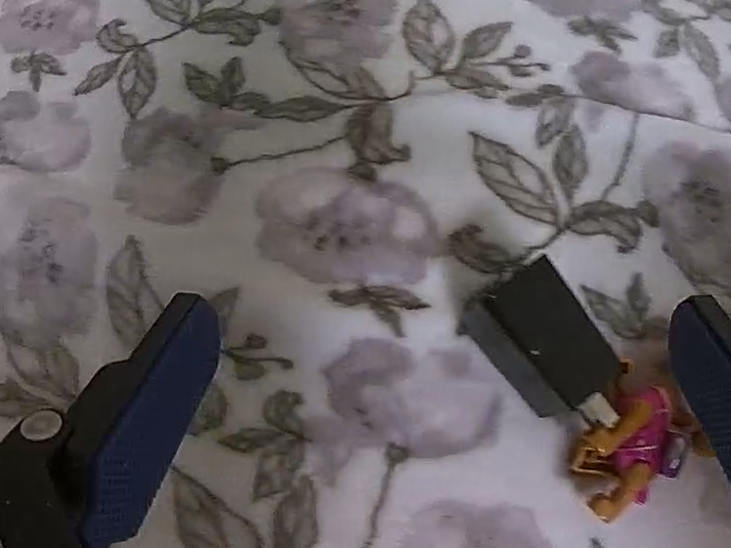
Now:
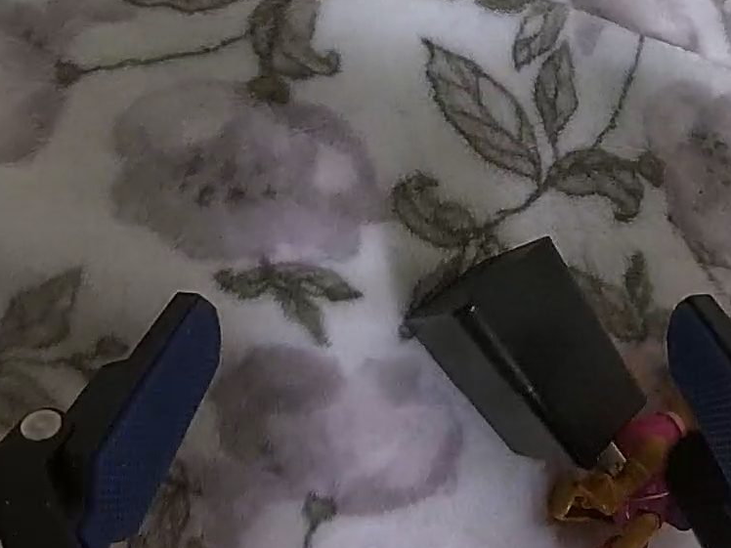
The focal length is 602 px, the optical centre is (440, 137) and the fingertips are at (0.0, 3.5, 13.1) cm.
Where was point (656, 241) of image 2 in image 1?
[652, 266]
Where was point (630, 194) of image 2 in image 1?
[631, 233]
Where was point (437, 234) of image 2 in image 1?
[481, 264]
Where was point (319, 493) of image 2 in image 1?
[396, 442]
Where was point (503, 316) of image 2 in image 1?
[524, 319]
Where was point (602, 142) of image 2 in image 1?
[607, 195]
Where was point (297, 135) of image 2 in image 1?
[383, 202]
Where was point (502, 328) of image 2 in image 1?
[525, 328]
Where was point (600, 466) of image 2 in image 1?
[597, 419]
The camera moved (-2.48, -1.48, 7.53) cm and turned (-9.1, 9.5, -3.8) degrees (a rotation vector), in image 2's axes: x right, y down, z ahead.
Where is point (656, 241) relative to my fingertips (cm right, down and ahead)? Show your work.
Match in image 1: (652, 266)
Lens distortion: significant, but it mostly cancels in the depth
With the camera's turn undone = (652, 266) rotated by (9.1, -9.5, 3.8) degrees = (536, 175)
Shift in x = 536 − 656 = -120 px
Pixels from centre = 536 − 440 = 96 px
Depth = (focal length × move right − pixels from centre × move ahead) / shift = (602 × (-2.48) − 96 × 7.53) / (-120) = (-1492.96 − 722.88) / (-120) = -2215.84 / (-120) = 18.5 cm
Right of the camera ≈ 7.0 cm
Down from the camera ≈ 3.4 cm
Offset = (right, down, depth) − fingertips = (7.0, 3.4, 18.5) − (0.0, 3.5, 13.1) = (7.0, -0.1, 5.4) cm
Would the fingertips close on that exact spot? no
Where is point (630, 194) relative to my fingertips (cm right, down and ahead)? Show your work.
Match in image 1: (631, 233)
Lens distortion: small
With the camera's turn undone = (631, 233) rotated by (9.1, -9.5, 3.8) degrees = (521, 143)
Shift in x = 521 − 630 = -109 px
Pixels from centre = 521 − 440 = 81 px
Depth = (focal length × move right − pixels from centre × move ahead) / shift = (602 × (-2.48) − 81 × 7.53) / (-109) = (-1492.96 − 609.93) / (-109) = -2102.89 / (-109) = 19.3 cm
Right of the camera ≈ 6.3 cm
Down from the camera ≈ 1.9 cm
Offset = (right, down, depth) − fingertips = (6.3, 1.9, 19.3) − (0.0, 3.5, 13.1) = (6.3, -1.6, 6.2) cm
Would the fingertips close on that exact spot? no
